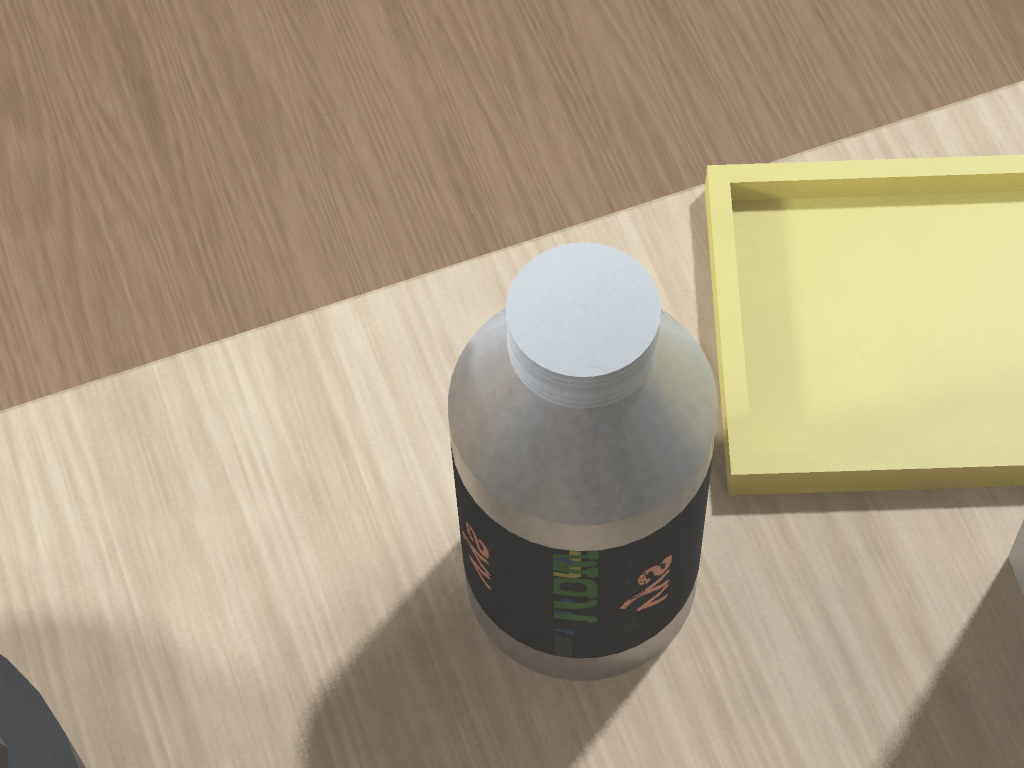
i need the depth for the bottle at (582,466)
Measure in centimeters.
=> It's 45.1cm away.
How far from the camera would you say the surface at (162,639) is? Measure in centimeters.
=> Roughly 54.4cm.
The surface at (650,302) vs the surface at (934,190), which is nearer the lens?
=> The surface at (650,302) sits closer.
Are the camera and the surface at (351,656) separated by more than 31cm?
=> yes
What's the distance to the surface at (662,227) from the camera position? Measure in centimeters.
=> I'd say 59.5cm.
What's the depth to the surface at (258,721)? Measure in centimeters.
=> Roughly 53.4cm from the viewpoint.
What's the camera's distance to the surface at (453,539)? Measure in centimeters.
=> 55.5cm or so.
